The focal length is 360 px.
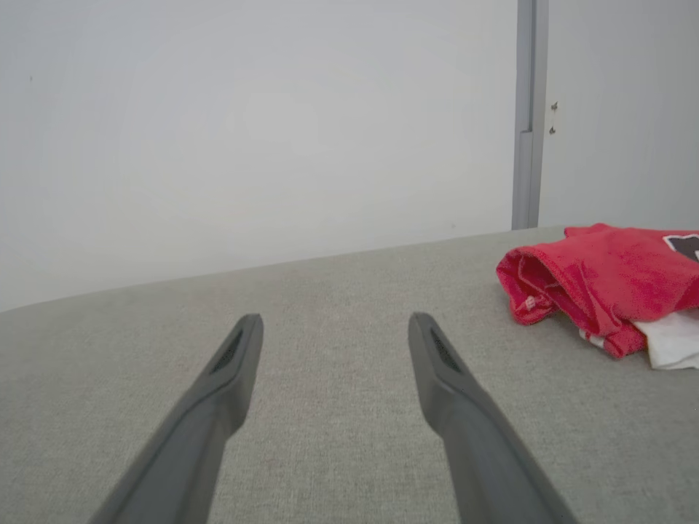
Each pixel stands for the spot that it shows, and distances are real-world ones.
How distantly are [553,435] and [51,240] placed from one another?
0.865 metres

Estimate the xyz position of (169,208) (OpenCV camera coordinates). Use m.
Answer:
(-0.338, -0.099, 0.650)

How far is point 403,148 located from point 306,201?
19.1 centimetres

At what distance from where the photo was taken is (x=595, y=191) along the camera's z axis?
67.8 centimetres

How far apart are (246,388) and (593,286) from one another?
0.877 feet

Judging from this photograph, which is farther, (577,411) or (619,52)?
(619,52)

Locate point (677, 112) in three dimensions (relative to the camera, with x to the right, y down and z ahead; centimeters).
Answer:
(55.0, -25.1, 61.3)

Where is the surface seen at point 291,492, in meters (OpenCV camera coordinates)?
(-0.035, 0.137, 0.210)

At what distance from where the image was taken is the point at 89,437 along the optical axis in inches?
10.40

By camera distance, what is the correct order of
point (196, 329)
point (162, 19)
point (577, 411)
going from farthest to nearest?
point (162, 19) > point (196, 329) > point (577, 411)

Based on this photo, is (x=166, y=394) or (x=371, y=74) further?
(x=371, y=74)

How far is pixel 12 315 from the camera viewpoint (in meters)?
0.543

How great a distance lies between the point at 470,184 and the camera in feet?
2.078

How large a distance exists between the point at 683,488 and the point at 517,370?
10.0 centimetres

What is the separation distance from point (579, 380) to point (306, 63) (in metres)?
0.536

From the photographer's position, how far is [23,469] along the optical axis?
24.9 centimetres

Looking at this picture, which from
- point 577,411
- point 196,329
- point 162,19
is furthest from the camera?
point 162,19

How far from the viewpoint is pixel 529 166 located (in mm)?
636

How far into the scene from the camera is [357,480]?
21.0cm

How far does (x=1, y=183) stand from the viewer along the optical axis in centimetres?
61.9

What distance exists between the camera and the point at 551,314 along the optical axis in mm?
304

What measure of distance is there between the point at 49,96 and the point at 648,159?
1041 millimetres

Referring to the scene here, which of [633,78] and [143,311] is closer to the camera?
[143,311]
